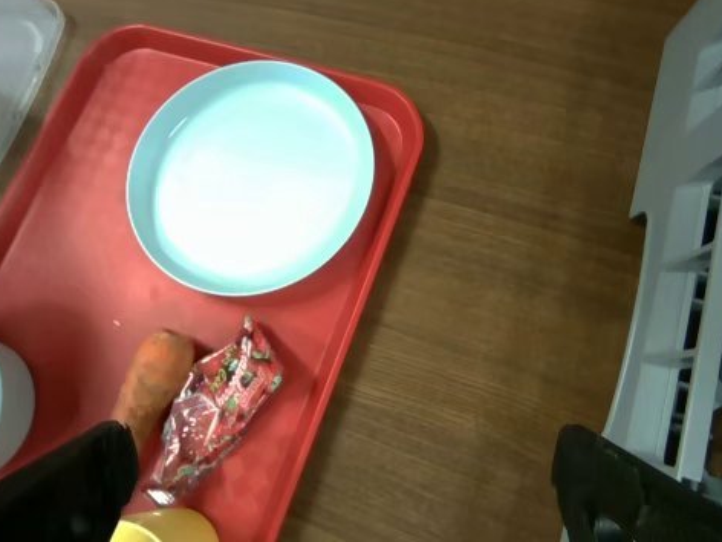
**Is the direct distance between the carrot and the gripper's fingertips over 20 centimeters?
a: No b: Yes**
b: Yes

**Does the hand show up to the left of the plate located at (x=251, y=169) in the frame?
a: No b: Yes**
a: No

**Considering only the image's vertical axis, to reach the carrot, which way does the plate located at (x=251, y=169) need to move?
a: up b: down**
b: down

